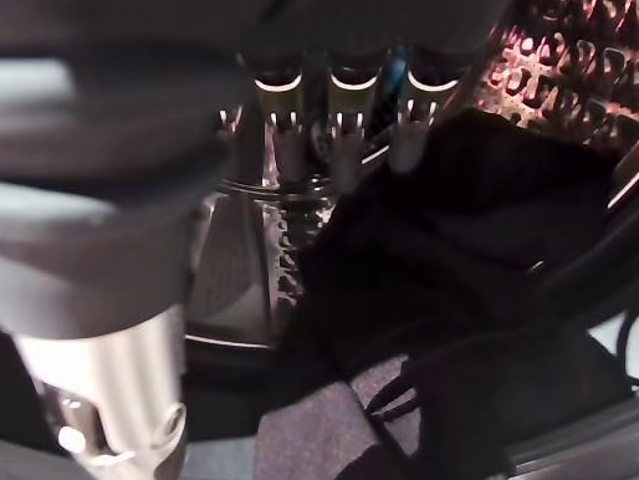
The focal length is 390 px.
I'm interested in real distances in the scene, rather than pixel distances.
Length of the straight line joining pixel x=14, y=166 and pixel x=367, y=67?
Pixel x=367, y=67 lies at a distance from pixel x=14, y=166 of about 9.4 cm.
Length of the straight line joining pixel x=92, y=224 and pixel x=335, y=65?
Pixel x=335, y=65 lies at a distance from pixel x=92, y=224 of about 8.6 cm.
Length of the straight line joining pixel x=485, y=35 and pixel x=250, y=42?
Pixel x=250, y=42 lies at a distance from pixel x=485, y=35 of about 4.3 cm.
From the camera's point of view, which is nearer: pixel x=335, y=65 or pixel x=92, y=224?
Of pixel x=335, y=65 and pixel x=92, y=224, nearest the camera position is pixel x=92, y=224.
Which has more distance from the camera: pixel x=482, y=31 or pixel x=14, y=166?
Measured from the camera, the farther of pixel x=14, y=166 and pixel x=482, y=31 is pixel x=482, y=31.
